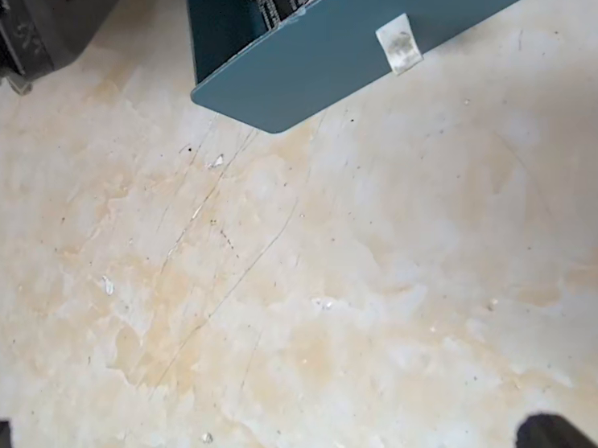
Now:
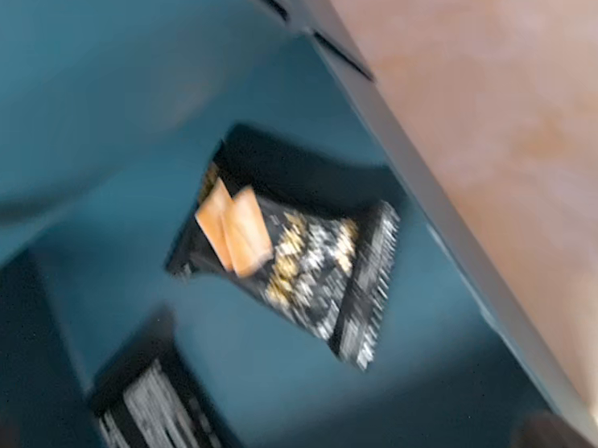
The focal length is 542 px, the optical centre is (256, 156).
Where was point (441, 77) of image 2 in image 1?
out of view
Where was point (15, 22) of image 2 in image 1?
out of view
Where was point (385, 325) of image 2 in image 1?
out of view
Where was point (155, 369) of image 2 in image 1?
out of view
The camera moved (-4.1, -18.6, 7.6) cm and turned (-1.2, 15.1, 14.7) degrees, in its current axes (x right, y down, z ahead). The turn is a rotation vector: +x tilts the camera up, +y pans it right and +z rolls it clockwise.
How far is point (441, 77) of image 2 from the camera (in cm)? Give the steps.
Match in image 1: out of view, so can't triangulate
Estimated depth ≈ 19.3 cm
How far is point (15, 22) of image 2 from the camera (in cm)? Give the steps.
Match in image 1: out of view, so can't triangulate
Estimated depth ≈ 9.1 cm
